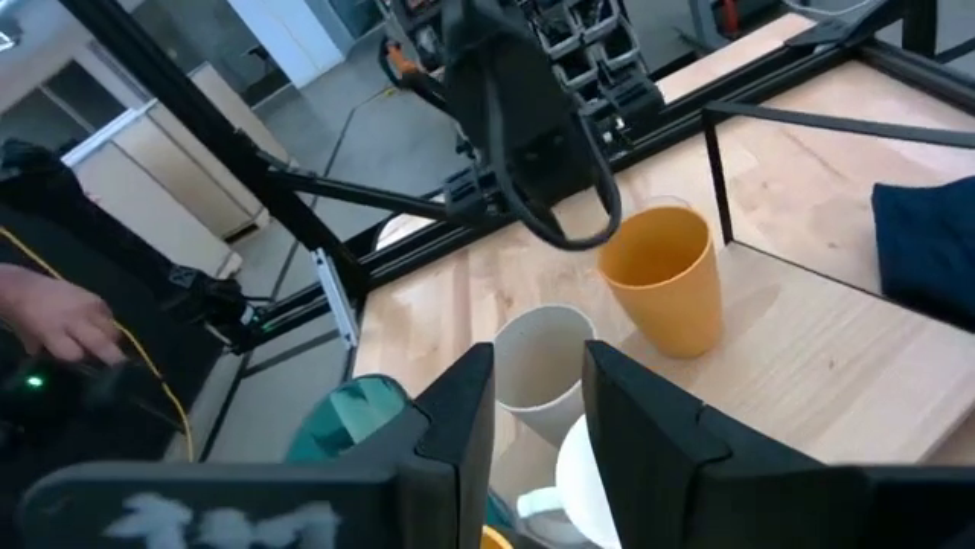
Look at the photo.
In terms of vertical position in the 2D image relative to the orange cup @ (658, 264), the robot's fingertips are further down.
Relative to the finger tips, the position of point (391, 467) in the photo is lower.
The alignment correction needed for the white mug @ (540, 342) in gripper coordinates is 25 mm right and 109 mm down.
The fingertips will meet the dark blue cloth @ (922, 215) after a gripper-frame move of 303 mm right, 27 mm down and 252 mm forward.
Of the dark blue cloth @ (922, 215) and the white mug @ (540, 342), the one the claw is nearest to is the white mug.
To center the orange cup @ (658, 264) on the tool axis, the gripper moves 117 mm right and 66 mm down.
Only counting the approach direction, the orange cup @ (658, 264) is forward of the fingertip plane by 257 mm.
